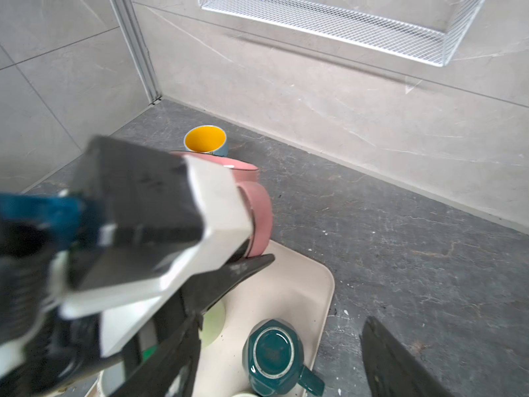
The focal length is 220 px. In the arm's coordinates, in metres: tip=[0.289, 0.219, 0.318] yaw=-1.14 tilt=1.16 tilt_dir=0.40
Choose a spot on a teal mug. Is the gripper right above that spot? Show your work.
Teal mug: at (274, 366)
Spot straight below the gripper: (271, 369)
Offset right in the image ~ 0.003 m
Offset up in the image ~ 0.003 m
Image right, in the arm's axes = (cos(yaw), sin(yaw)) = (cos(-1.14), sin(-1.14)) = (0.418, -0.909)
Image up, in the arm's axes = (-sin(yaw), cos(yaw)) = (0.909, 0.418)
Move = offset right * image right + offset up * image up = 0.003 * (0.418, -0.909) + 0.003 * (0.909, 0.418) = (0.004, -0.001) m
New position = tip + move = (0.289, 0.219) + (0.004, -0.001) = (0.293, 0.218) m
Length of the move = sqrt(0.004**2 + (-0.001)**2) = 0.004 m
Lined up (within 0.02 m)? 0.004 < 0.02, so yes
